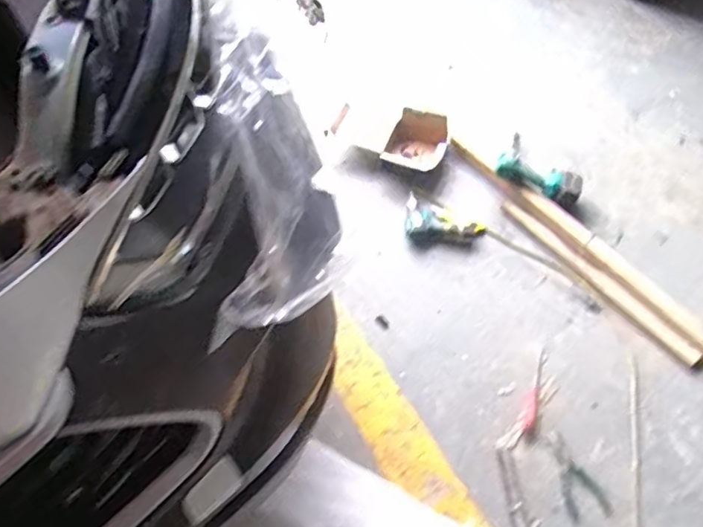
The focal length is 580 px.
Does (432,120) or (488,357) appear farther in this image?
(432,120)

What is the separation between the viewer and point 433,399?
4.671ft

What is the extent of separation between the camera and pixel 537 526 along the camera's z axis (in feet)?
4.136

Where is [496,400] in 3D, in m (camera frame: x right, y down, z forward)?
(0.346, 0.330, 1.428)

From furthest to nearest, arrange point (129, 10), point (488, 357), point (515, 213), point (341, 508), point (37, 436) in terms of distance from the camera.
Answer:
point (515, 213), point (488, 357), point (341, 508), point (129, 10), point (37, 436)

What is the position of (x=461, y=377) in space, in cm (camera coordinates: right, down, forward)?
(27.0, 28.2, 146.4)

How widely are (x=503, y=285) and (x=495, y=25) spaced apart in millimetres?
1246

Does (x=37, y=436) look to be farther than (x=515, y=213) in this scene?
No

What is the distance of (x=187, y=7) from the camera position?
672 mm

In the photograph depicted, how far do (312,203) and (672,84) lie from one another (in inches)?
75.86

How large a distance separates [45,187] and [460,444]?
3.566 feet

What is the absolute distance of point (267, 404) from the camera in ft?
2.771

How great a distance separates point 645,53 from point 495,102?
2.186 feet

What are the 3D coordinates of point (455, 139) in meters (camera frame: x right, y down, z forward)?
(0.320, -0.386, 1.822)

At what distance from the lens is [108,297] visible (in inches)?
21.89

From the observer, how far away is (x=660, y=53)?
7.222ft

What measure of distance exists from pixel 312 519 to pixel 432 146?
112.4cm

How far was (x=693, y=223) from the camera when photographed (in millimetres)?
1732

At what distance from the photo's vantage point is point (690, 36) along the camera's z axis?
2241mm

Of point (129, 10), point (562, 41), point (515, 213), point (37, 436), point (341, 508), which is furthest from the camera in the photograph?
point (562, 41)

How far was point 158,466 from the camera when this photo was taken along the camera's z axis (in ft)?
2.265

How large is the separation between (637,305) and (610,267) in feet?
0.382

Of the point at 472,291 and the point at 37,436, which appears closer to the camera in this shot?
the point at 37,436
